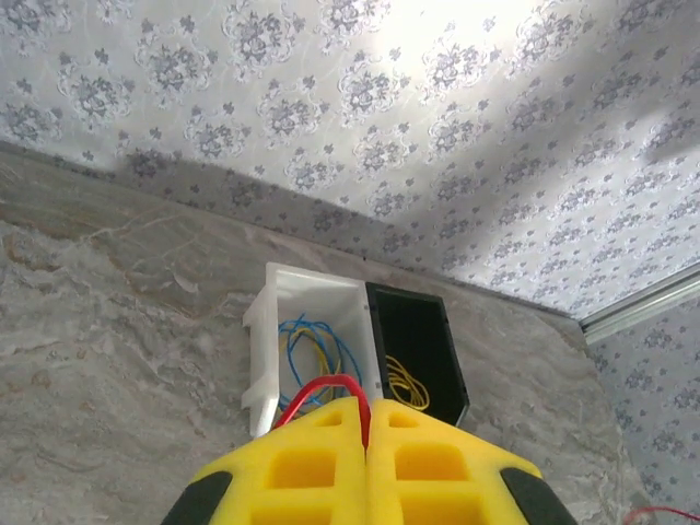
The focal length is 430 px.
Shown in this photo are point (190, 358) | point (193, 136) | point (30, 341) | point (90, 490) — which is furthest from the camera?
point (193, 136)

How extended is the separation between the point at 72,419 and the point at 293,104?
1.149ft

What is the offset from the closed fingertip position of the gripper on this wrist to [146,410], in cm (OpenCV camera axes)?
(-19.0, 9.8, 29.2)

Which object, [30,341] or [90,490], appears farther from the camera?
[30,341]

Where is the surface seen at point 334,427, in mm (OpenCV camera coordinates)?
(-4, 30, 78)

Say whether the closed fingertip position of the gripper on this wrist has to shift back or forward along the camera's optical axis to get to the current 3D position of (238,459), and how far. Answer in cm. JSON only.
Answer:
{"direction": "back", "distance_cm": 2.6}

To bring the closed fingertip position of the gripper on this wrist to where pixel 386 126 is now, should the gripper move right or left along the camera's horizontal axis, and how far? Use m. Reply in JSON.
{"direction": "right", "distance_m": 0.033}

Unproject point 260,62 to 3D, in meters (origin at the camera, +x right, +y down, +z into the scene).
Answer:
(-0.089, -0.188, 0.400)

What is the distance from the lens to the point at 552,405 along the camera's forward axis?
0.697 meters

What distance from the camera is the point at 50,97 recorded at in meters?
0.412

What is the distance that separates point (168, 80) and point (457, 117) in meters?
0.297

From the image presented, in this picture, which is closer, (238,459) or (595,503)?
(238,459)

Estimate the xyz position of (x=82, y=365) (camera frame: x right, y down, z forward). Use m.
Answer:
(-0.242, 0.091, 0.377)

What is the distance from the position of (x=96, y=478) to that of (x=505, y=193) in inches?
21.37

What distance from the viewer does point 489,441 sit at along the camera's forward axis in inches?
22.97

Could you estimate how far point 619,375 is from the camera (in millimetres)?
860

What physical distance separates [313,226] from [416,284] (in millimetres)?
193

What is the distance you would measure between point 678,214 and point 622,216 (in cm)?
9.1

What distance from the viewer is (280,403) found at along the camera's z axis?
43.4 centimetres

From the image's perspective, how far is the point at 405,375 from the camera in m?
0.536

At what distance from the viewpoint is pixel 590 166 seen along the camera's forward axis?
54.6 cm

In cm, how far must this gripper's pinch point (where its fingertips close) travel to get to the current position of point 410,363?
48.7

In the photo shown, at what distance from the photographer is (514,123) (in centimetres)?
48.1

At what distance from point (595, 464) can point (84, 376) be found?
0.724 metres

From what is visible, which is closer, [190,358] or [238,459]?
[238,459]

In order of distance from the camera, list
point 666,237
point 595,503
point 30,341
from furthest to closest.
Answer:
1. point 666,237
2. point 595,503
3. point 30,341

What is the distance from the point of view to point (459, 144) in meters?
0.500
